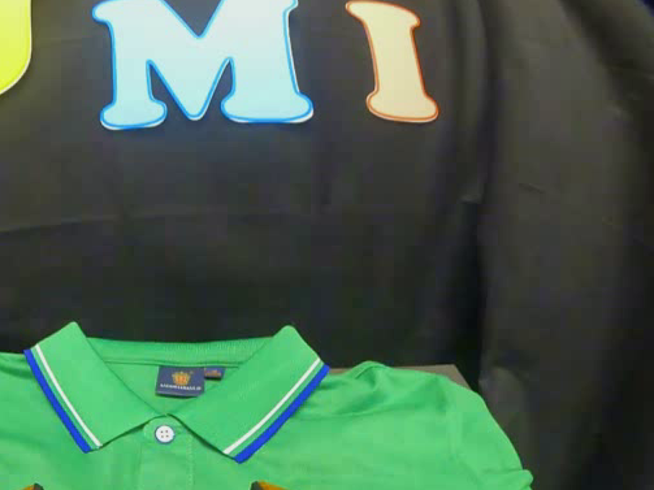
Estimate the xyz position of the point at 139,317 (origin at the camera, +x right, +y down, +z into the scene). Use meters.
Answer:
(-0.346, 0.154, 0.726)

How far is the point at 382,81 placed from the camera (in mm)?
741

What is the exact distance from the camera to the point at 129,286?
705 mm

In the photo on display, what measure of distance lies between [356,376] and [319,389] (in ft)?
0.092

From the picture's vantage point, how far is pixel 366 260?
0.847 meters

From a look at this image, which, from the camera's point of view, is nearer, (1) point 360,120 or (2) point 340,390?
(2) point 340,390

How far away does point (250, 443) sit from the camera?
0.579 feet

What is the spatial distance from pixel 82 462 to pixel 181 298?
2.053 ft

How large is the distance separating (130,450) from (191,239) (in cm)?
60.2

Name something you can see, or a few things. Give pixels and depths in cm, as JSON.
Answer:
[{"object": "green polo shirt", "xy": [157, 478], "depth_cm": 14.6}]

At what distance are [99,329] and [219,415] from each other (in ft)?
2.086

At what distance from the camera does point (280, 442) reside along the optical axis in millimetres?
185

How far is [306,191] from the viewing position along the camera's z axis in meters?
0.763

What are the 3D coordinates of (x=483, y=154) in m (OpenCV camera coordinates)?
(0.344, -0.222, 0.836)

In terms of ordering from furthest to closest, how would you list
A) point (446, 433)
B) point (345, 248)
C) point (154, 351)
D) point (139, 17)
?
point (345, 248) > point (139, 17) > point (154, 351) > point (446, 433)

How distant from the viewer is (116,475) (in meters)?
0.142

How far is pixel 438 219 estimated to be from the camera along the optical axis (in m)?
0.873

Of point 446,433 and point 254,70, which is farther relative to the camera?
point 254,70
